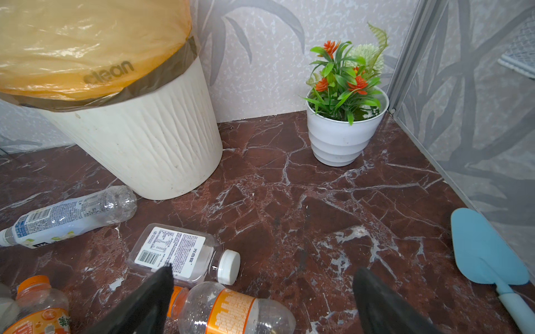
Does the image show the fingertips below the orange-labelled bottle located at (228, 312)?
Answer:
No
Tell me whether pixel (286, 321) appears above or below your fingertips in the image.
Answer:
Below
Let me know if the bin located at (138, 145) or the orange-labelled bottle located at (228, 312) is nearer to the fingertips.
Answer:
The orange-labelled bottle
